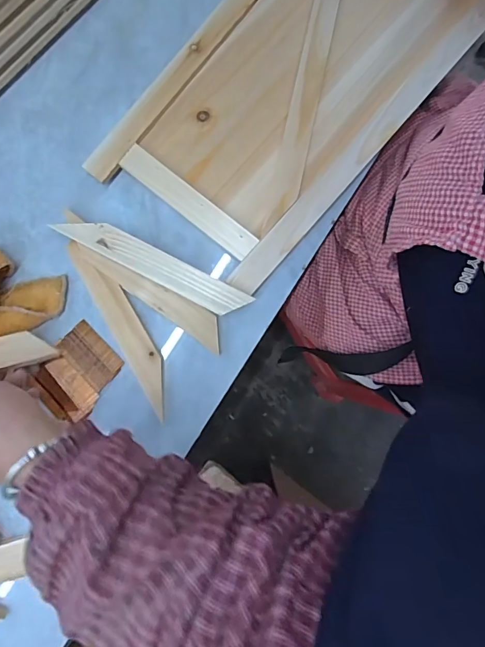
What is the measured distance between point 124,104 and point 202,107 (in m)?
0.09

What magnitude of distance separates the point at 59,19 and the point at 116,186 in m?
0.19

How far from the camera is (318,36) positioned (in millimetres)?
365

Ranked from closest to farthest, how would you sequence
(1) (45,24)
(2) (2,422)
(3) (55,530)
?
1. (3) (55,530)
2. (2) (2,422)
3. (1) (45,24)

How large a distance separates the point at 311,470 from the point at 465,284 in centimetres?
95.1

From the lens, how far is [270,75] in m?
0.37

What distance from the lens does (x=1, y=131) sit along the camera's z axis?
0.38m

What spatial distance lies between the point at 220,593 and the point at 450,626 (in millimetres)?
115

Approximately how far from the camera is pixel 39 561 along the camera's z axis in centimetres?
26.7

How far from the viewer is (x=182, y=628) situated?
250 mm

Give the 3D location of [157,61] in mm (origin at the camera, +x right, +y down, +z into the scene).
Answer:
(-94, -288, 380)

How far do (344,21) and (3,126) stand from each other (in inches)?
15.09

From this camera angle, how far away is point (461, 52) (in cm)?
37.0

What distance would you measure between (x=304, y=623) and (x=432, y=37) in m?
0.50

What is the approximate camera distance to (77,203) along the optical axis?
388 mm

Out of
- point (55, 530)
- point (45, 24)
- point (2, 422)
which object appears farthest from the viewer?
point (45, 24)

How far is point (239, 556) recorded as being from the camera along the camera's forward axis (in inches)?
9.97

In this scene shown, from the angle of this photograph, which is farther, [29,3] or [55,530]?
[29,3]

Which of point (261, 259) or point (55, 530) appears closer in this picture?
point (55, 530)

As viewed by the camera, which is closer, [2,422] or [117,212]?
[2,422]

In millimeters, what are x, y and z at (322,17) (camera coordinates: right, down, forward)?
(87, -331, 364)

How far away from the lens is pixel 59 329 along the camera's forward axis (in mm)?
391

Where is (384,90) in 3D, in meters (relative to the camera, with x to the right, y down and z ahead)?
(0.151, -0.249, 0.375)
